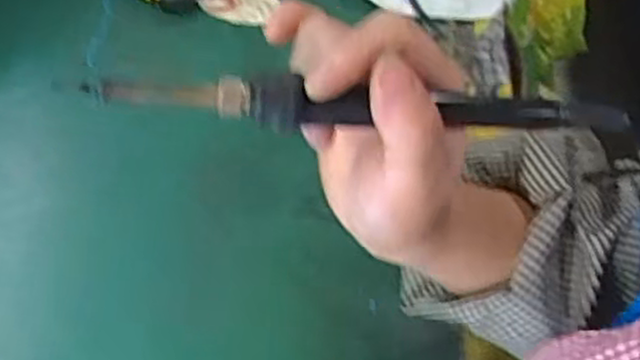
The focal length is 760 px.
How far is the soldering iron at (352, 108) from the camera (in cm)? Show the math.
Edge pixels: (81, 84), (629, 126)
Real size across the line of sight ≈ 20.4 cm
Size in the image = √((629 - 81)² + (126 - 84)²) = 550 px
Depth = focal length × real size / size in the image = 760 × 20.4 / 550 = 28.2 cm
